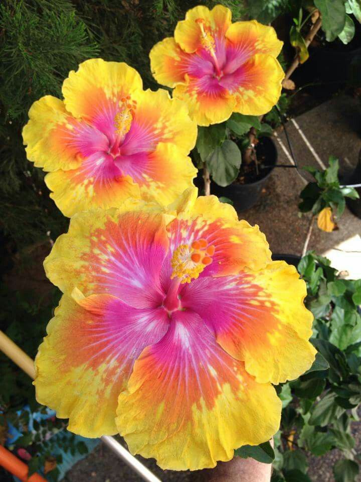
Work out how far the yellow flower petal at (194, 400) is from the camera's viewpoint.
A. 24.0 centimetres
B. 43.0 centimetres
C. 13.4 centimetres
B
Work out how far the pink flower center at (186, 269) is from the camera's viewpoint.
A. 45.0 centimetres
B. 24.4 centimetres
A
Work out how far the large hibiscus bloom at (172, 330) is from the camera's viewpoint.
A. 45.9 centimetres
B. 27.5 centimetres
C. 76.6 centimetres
A
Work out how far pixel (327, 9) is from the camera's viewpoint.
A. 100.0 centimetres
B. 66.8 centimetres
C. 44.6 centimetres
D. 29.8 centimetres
B
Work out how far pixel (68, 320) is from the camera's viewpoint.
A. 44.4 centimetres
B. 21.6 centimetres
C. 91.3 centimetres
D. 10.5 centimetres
A
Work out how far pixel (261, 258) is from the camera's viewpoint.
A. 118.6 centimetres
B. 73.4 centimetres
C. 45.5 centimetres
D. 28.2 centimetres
C
